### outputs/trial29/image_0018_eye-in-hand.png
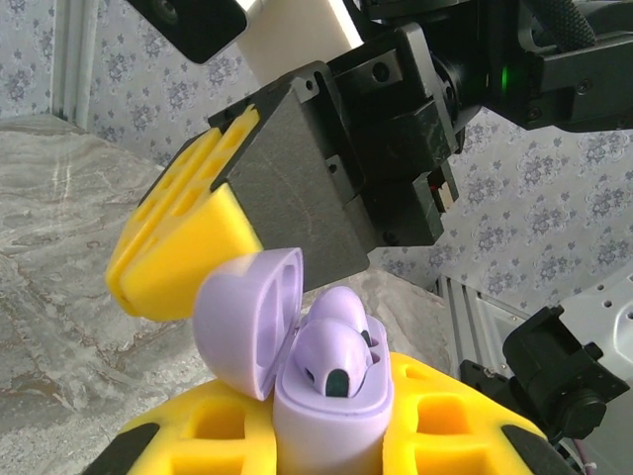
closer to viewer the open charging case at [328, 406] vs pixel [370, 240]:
the open charging case at [328, 406]
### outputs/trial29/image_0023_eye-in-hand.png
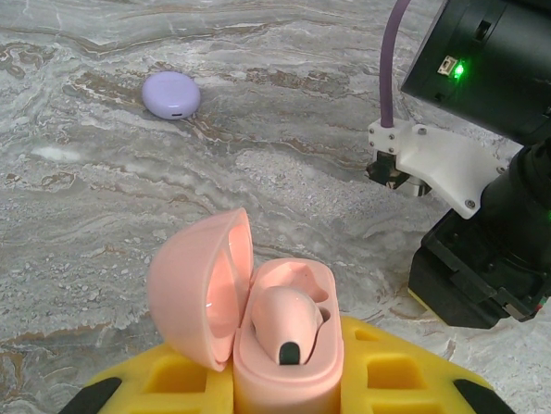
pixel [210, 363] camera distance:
6.1 centimetres
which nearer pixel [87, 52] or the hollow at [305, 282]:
the hollow at [305, 282]
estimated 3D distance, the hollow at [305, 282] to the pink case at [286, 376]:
3.4 centimetres
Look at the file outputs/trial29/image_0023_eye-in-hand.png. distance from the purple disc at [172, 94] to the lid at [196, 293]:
28.4 centimetres
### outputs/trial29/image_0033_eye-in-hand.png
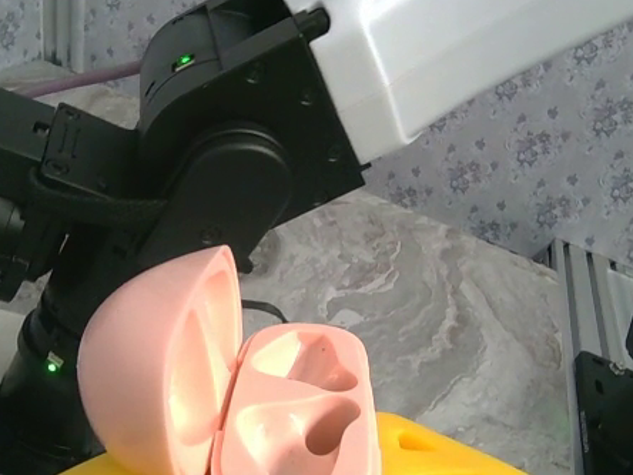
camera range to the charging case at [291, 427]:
7.3 centimetres
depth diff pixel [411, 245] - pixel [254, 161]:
45.9 centimetres
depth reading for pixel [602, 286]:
66.4 centimetres
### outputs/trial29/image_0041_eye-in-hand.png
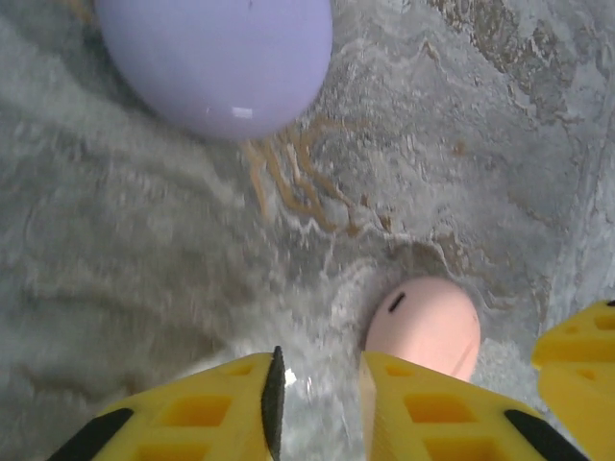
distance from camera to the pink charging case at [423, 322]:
12.1 centimetres
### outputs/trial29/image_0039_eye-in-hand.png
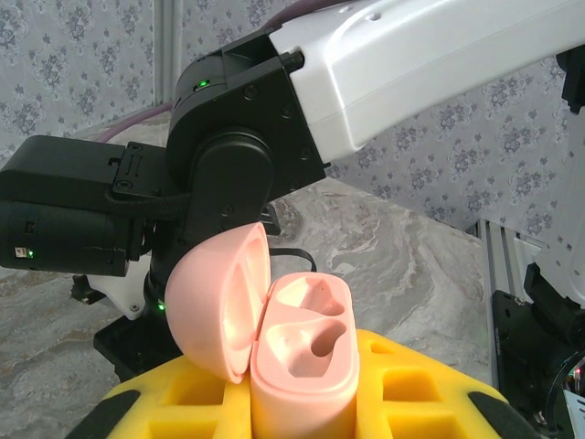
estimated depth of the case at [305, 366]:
7.0 centimetres
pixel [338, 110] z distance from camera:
15.8 centimetres
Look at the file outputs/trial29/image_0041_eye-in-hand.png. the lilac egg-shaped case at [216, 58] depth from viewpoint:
7.3 centimetres
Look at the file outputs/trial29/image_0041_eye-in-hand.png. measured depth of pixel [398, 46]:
12.4 centimetres
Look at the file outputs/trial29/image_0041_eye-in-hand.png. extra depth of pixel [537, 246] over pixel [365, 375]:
12.0 centimetres
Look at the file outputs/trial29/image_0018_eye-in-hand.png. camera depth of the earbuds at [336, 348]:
6.3 centimetres
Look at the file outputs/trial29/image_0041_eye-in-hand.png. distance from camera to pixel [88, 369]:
8.3 centimetres
